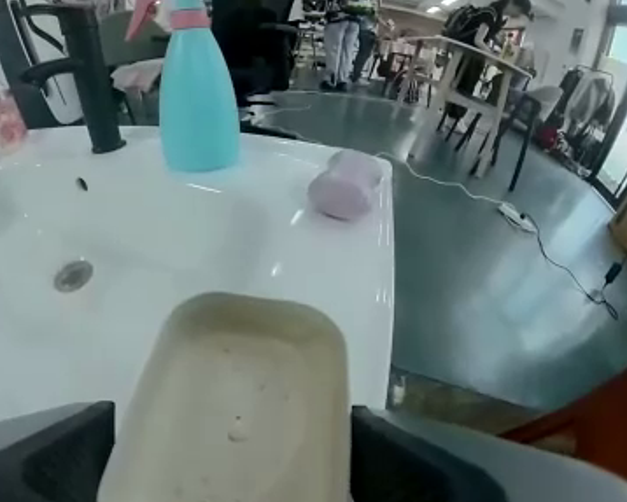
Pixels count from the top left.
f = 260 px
For this image, determine the depth of the teal spray bottle. In cm, please.

Maybe 19 centimetres.

Point (363,116) is how far from the camera, in cm?

Point (363,116) sits about 230 centimetres away.

